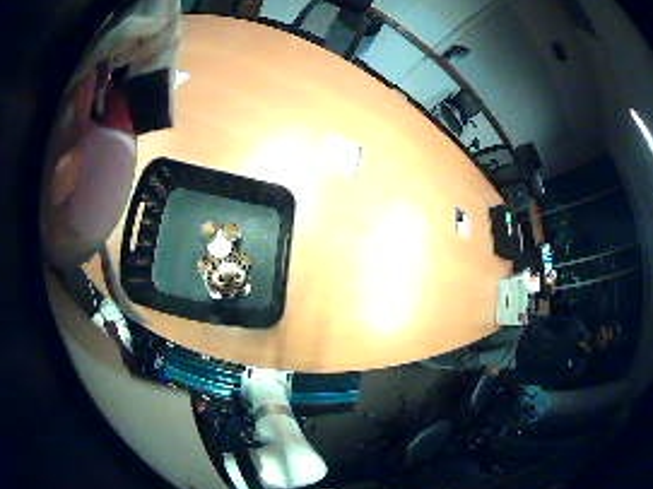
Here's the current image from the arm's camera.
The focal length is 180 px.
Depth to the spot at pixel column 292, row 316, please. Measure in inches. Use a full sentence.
From where the picture was taken, the spot at pixel column 292, row 316 is about 18.8 in away.
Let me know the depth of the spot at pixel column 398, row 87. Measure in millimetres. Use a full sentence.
The z-distance from the camera to the spot at pixel column 398, row 87 is 1897 mm.
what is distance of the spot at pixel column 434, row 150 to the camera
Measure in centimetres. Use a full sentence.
From where the picture was taken, the spot at pixel column 434, row 150 is about 84.0 cm away.
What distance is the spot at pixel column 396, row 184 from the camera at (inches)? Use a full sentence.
Seen from the camera, the spot at pixel column 396, row 184 lies at a depth of 26.5 in.
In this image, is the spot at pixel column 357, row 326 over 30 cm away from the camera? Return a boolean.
true
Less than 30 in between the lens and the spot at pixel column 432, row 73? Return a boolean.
false
